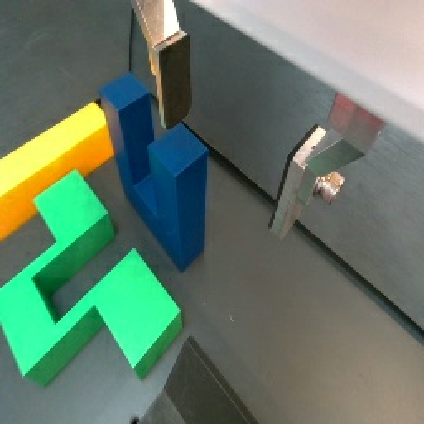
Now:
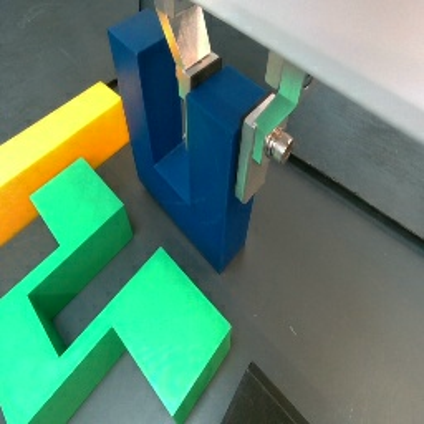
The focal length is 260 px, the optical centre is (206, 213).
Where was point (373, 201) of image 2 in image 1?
[305, 222]
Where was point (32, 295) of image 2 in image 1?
[35, 278]
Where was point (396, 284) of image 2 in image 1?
[313, 288]
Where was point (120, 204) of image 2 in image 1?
[104, 212]
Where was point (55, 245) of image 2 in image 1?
[53, 241]
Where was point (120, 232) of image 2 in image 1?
[104, 233]
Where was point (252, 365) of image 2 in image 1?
[190, 337]
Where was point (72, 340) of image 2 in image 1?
[64, 313]
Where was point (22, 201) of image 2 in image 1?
[26, 201]
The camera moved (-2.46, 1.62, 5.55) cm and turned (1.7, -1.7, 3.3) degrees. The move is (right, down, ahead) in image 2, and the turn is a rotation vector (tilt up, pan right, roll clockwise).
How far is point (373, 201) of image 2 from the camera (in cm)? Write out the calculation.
Match in image 1: (305, 222)
Lens distortion: small
With the camera's turn undone = (305, 222) rotated by (-1.7, 1.7, -3.3) degrees = (315, 224)
Shift in x = 315 - 373 = -58 px
Pixels from centre = 315 - 206 = 109 px
Depth = (focal length * move right - pixels from centre * move ahead) / shift = (260 * (-2.46) - 109 * 5.55) / (-58) = (-639.6 - 604.95) / (-58) = -1244.55 / (-58) = 21.5 cm
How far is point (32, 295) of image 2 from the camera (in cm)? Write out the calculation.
Match in image 1: (35, 278)
Lens distortion: small, but non-square pixels can throw off triangulation
Estimated depth: about 15.7 cm
